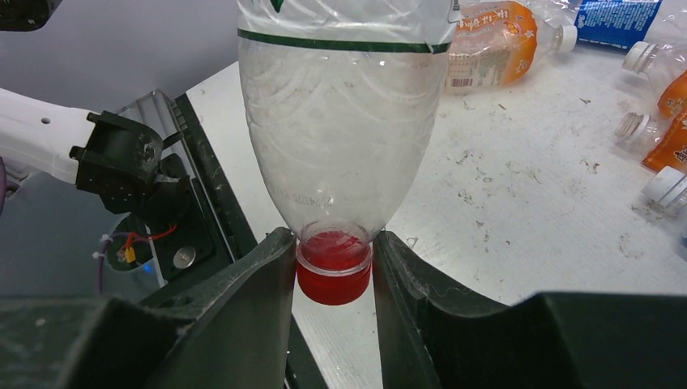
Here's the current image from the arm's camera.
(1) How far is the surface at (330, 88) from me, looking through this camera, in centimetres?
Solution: 10.4cm.
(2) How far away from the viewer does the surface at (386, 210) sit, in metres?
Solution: 0.127m.
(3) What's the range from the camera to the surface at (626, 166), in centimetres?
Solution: 36.0cm.
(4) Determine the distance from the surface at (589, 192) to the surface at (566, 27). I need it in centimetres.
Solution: 21.1cm.
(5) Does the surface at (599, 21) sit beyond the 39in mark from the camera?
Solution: Nope.
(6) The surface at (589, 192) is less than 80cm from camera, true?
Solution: Yep.
